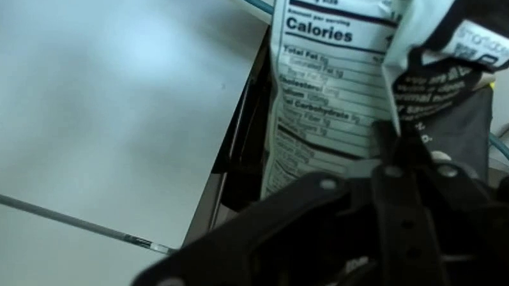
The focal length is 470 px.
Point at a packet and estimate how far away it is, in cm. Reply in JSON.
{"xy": [407, 16], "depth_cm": 13.9}
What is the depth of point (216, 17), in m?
1.097
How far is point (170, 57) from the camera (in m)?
1.044
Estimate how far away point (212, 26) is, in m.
1.093
